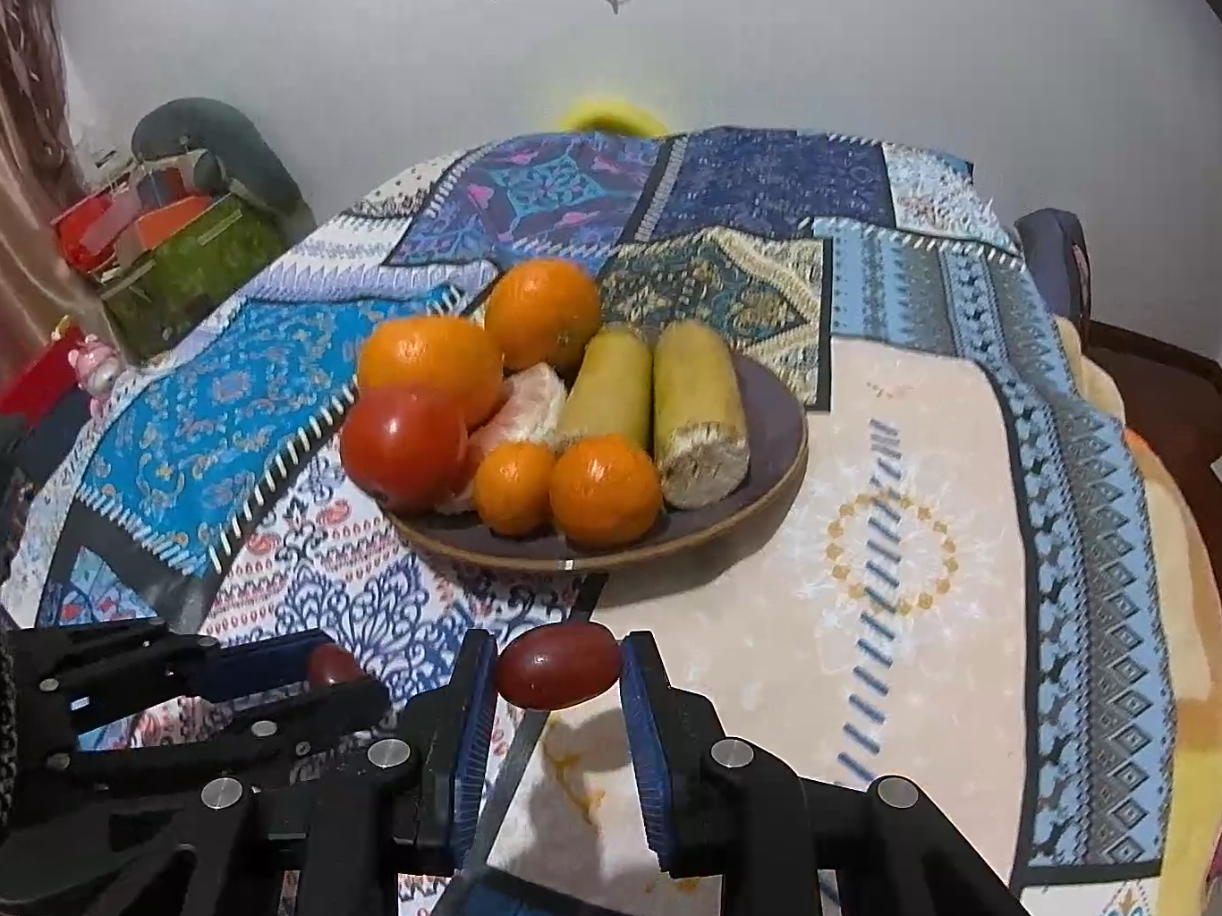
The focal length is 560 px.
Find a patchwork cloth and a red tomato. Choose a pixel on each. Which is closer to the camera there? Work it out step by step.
Patchwork cloth: at (949, 607), depth ≈ 15.7 cm
Red tomato: at (402, 437), depth ≈ 18.1 cm
Comparison: 15.7 < 18.1
Answer: patchwork cloth
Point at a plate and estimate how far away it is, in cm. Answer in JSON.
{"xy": [775, 413], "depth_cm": 22.1}
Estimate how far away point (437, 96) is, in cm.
101.8
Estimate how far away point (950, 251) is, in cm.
28.5
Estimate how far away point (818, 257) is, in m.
0.308
